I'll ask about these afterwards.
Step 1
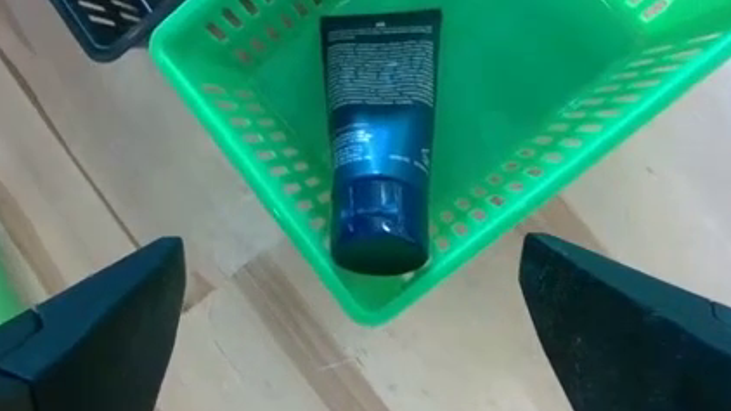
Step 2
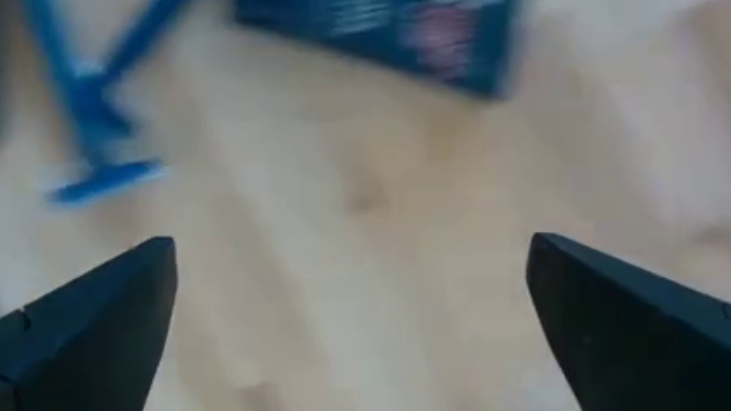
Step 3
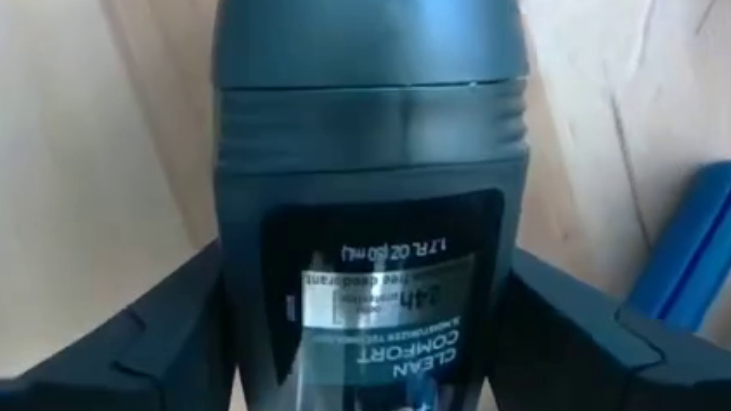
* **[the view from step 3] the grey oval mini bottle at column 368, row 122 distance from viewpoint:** 2.7 inches
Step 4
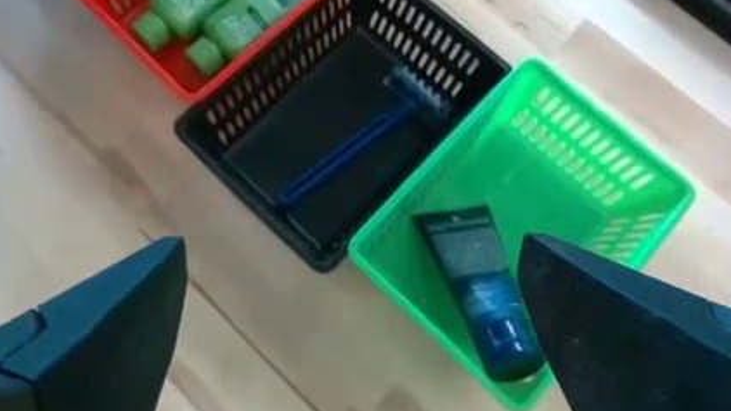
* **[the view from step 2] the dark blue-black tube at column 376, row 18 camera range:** 7.3 inches
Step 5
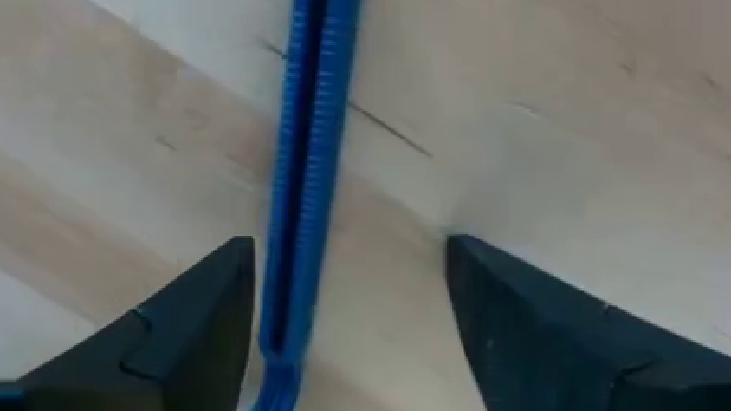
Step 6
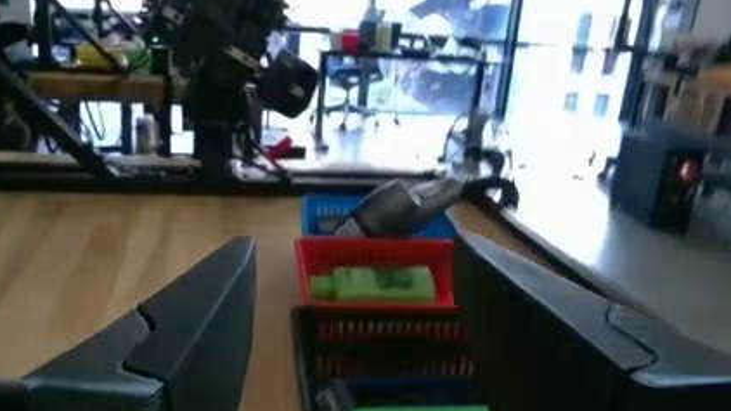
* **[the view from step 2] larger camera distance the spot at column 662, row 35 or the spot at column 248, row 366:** the spot at column 248, row 366
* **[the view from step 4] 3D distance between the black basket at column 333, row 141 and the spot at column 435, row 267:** 3.8 inches
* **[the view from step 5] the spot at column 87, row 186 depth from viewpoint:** 4.2 inches
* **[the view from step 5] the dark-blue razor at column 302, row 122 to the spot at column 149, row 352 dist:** 1.8 inches
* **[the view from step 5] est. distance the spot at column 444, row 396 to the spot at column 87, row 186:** 3.3 inches
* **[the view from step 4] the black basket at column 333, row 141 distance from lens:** 13.6 inches
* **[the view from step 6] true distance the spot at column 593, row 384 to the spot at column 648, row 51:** 159.3 inches
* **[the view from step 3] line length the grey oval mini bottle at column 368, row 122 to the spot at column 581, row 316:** 1.4 inches
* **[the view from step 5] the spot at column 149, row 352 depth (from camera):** 2.5 inches
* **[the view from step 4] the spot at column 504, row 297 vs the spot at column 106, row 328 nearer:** the spot at column 106, row 328
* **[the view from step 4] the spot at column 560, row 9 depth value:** 15.3 inches
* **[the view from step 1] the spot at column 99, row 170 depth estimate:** 8.9 inches
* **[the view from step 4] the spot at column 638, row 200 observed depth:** 12.9 inches
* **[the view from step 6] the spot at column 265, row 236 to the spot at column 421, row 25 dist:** 126.5 inches
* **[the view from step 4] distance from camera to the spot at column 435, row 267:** 13.0 inches
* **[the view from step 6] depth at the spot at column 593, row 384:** 2.6 inches
